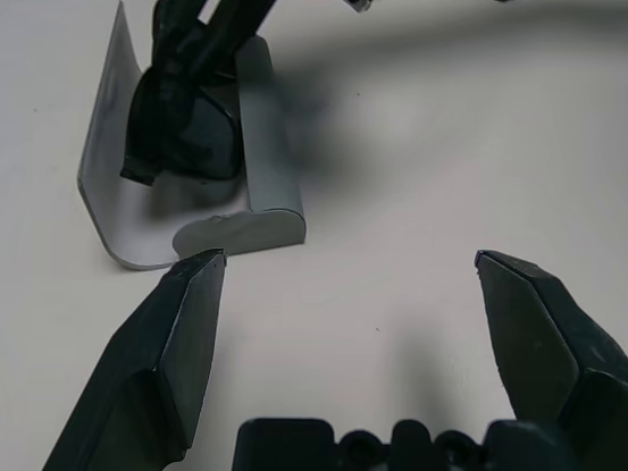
* **depth reading for pixel (606, 7):** 31 cm
* **camera proximity pixel (335, 19) vs pixel (486, 144):** pixel (486, 144)
* **lens-to-pixel (343, 396) distance:** 16 cm
* **measured depth of pixel (388, 168):** 23 cm
